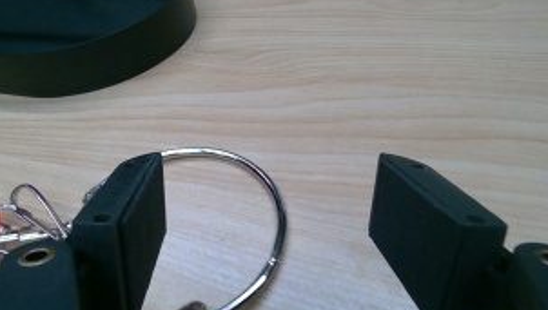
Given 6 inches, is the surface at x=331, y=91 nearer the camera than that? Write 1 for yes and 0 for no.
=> 0
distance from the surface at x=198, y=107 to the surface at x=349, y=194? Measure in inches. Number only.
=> 3.7
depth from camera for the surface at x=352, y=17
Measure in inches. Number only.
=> 10.4
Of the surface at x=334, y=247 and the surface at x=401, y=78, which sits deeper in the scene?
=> surface at x=401, y=78
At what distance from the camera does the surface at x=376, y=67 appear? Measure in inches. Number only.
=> 8.8
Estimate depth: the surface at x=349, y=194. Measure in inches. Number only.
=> 6.4
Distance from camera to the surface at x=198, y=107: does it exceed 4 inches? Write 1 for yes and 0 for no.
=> 1
